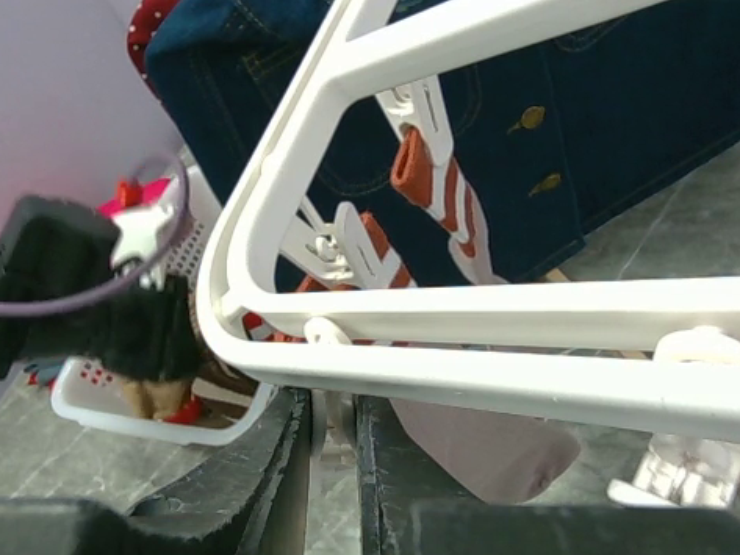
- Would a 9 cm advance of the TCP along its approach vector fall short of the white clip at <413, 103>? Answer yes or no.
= yes
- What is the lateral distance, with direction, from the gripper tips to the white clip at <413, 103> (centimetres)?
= right by 2.5
